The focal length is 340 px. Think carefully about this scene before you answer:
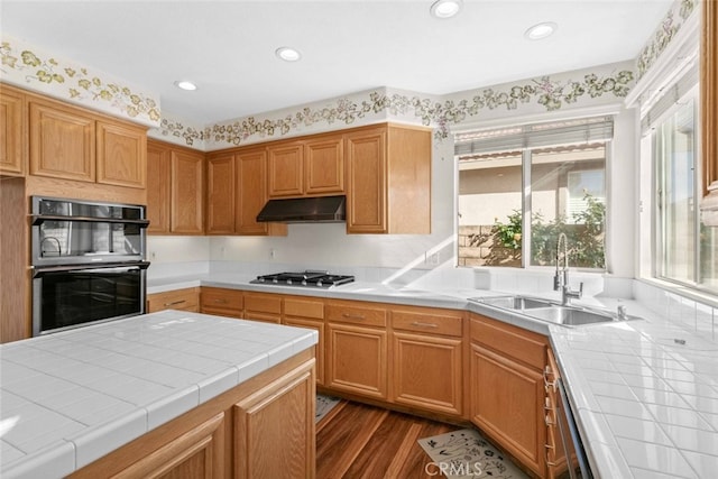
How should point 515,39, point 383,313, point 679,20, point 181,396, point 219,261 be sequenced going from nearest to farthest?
1. point 181,396
2. point 679,20
3. point 515,39
4. point 383,313
5. point 219,261

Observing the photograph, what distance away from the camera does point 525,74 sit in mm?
2611

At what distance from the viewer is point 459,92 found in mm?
2934

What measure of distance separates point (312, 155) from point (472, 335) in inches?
81.0

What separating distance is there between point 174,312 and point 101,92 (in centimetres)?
195

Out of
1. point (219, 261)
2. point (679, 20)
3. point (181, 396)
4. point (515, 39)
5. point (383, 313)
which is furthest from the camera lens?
point (219, 261)

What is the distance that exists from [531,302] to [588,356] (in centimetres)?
127

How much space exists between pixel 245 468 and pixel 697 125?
2.51 m

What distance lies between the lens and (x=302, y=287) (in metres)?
2.92

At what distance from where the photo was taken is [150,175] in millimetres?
3303

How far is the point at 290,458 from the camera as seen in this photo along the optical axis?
1.32m

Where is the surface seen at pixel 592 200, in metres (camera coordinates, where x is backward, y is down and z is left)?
(-2.59, -0.29, -1.76)

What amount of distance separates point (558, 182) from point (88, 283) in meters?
3.59

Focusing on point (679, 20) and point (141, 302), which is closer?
point (679, 20)

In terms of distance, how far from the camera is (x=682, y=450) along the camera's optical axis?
27.2 inches

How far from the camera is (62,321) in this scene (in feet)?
7.66

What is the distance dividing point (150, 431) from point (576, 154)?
304 cm

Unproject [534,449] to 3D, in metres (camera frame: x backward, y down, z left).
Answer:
(-1.78, 1.08, -0.91)

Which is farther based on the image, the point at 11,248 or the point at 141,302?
the point at 141,302

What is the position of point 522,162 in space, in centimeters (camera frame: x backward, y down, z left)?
(-283, -64, -134)

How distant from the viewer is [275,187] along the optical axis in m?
3.38

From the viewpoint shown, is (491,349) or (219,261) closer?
(491,349)

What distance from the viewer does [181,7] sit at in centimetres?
185
